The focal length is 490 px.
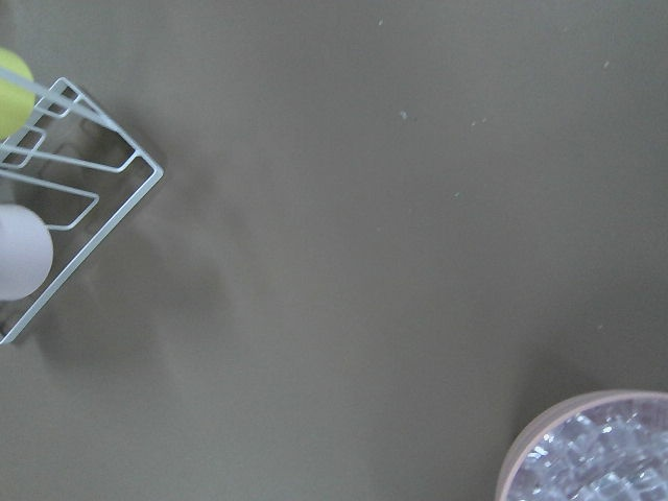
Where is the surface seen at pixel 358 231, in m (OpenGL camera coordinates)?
(0.021, 0.019, -0.428)

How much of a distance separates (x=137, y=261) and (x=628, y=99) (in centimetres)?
45.3

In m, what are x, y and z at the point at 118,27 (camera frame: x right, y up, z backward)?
(-0.203, 0.212, -0.456)

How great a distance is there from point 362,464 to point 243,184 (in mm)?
270

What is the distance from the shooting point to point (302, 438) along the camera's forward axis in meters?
0.429

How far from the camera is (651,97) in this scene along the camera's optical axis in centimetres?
40.5

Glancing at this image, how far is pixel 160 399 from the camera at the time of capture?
0.444 meters

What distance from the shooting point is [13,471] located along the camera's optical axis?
0.457m

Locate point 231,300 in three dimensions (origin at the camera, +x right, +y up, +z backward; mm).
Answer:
(-93, -42, -439)

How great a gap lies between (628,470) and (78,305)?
0.476 meters

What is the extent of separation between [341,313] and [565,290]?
190 millimetres

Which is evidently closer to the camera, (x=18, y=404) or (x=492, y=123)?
(x=492, y=123)

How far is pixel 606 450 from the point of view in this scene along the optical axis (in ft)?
1.137

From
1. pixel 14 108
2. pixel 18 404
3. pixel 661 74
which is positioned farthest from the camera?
pixel 18 404

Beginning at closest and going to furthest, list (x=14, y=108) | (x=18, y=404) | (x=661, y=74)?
(x=14, y=108), (x=661, y=74), (x=18, y=404)

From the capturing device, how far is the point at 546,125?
1.356 feet

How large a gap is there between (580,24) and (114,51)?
419mm

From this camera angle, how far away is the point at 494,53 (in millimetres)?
419

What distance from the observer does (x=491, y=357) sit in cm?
41.4

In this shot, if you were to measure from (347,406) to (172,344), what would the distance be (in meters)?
0.168

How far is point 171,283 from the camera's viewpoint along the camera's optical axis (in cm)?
44.5

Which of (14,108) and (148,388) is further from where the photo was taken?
(148,388)

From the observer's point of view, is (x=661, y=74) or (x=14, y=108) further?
(x=661, y=74)
